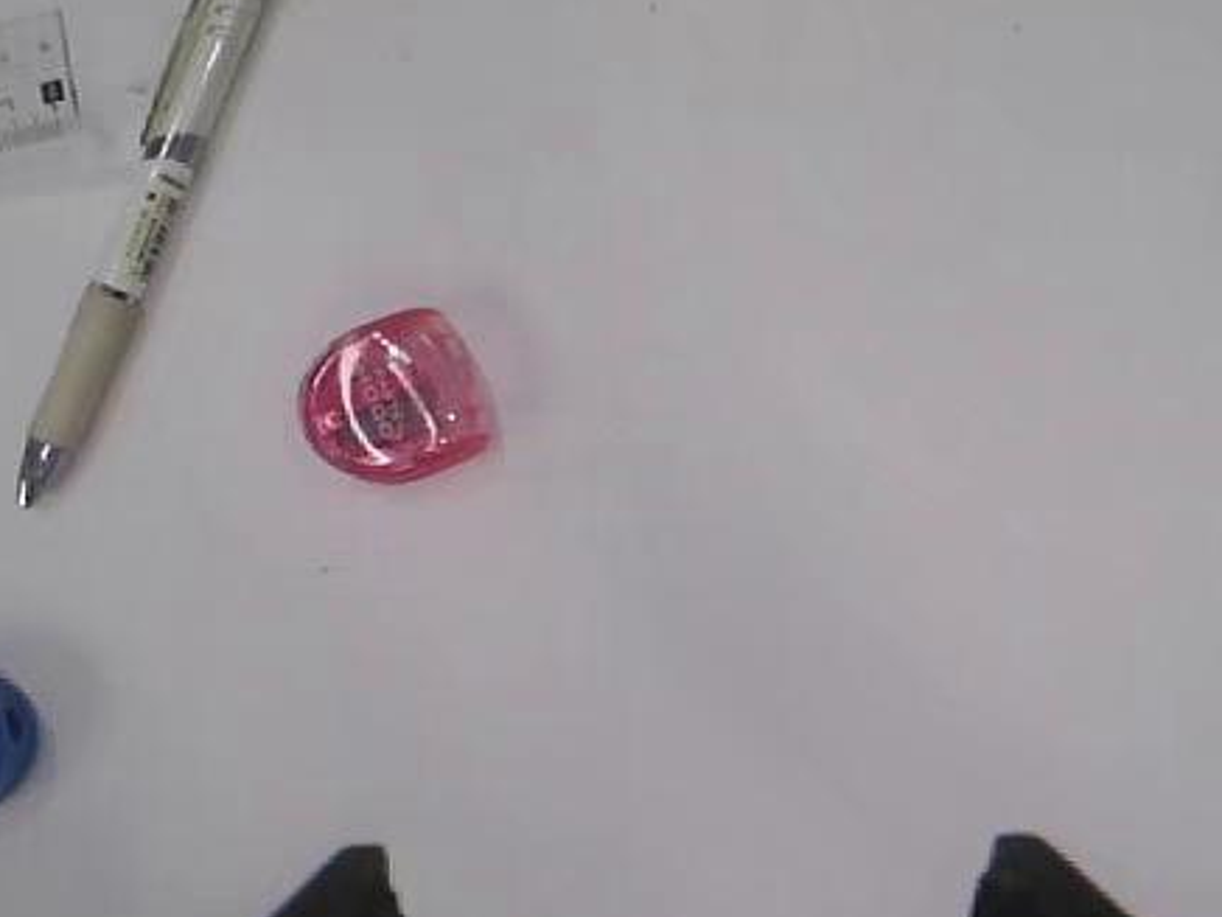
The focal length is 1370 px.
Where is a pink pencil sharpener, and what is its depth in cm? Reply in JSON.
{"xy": [396, 408], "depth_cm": 31.8}
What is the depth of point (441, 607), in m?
0.33
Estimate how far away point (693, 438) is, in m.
0.34
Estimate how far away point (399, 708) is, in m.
0.33
